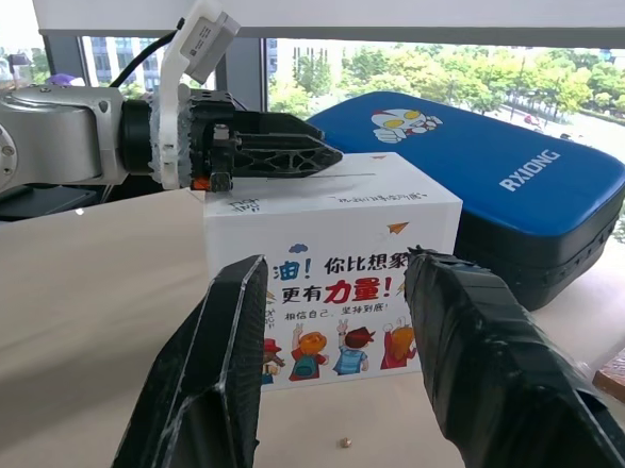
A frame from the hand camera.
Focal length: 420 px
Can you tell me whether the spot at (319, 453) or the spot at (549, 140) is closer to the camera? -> spot at (319, 453)
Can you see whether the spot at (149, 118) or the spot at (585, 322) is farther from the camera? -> spot at (585, 322)
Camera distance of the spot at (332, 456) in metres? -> 0.259
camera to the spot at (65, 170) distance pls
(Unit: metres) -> 0.227
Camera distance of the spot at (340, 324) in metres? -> 0.285
